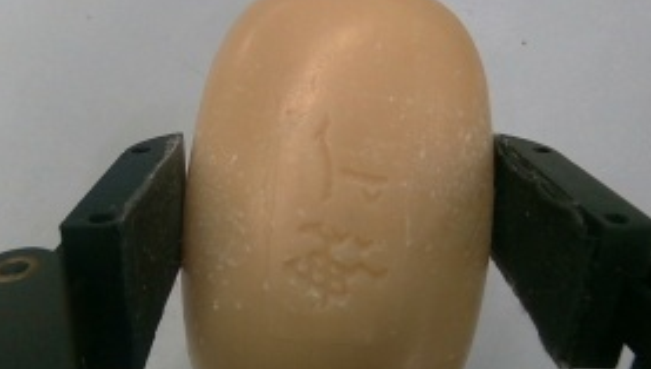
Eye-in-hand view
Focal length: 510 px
Could you estimate how far pixel (631, 306) is from the camera? Give it in centimeters. Leave out the unit. -> 7.4
camera to pixel (189, 238) distance pls
Give it in centimeters. Leave out the unit. -> 9.0
Taking 20 cm as the threshold, is pixel (445, 358) beyond it from the camera? -> No
what is distance of pixel (48, 130) to the camera
Give it in centimeters. Leave out the unit. -> 16.2
Is pixel (57, 113) farther from the camera than pixel (504, 177), or is it the other way around? -> pixel (57, 113)
what's the real distance pixel (631, 306) to pixel (504, 177)
Give it in centimeters. Leave out the unit. -> 2.9
Distance of pixel (435, 123) from the lens? Give it in centimeters. Leave out the unit. -> 8.4
